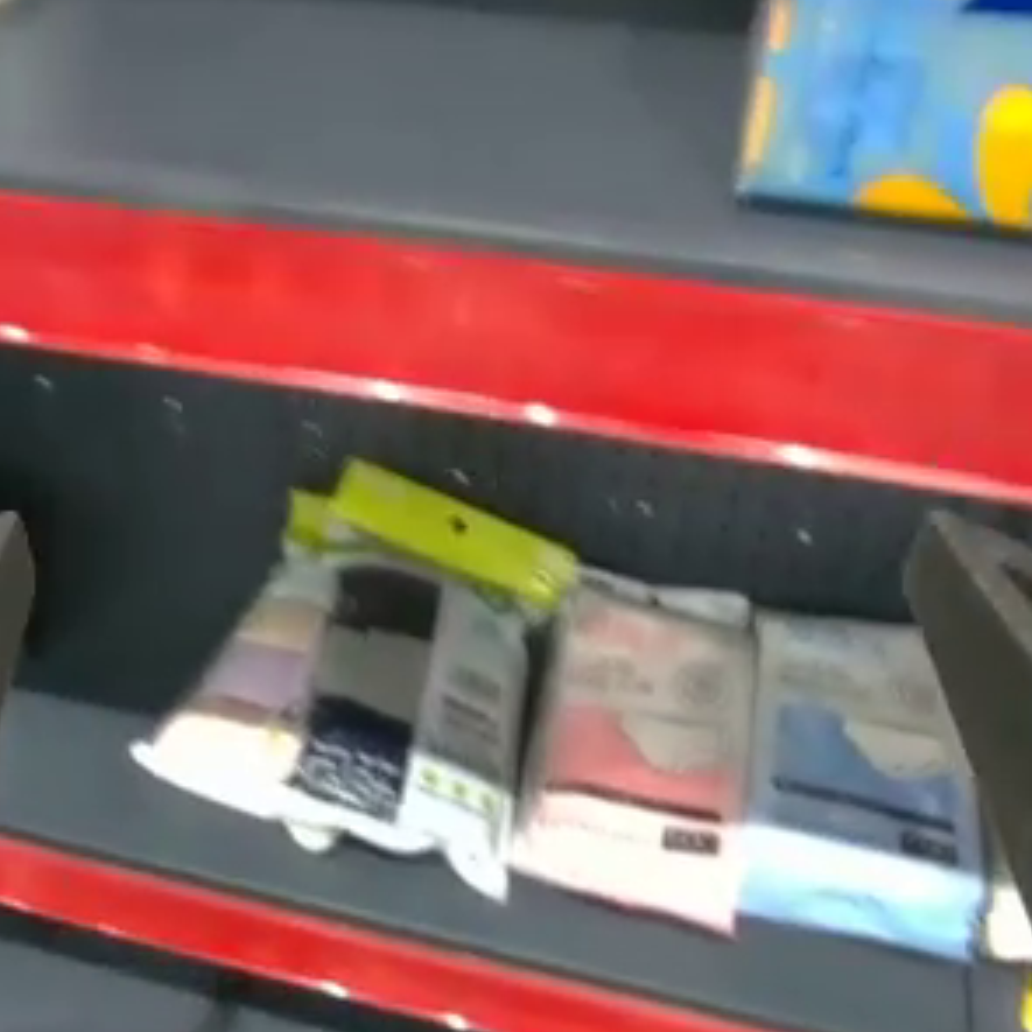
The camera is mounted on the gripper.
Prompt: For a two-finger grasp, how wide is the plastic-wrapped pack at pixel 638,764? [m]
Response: Something like 0.131 m.

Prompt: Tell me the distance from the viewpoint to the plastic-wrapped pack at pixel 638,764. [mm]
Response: Maybe 703 mm.

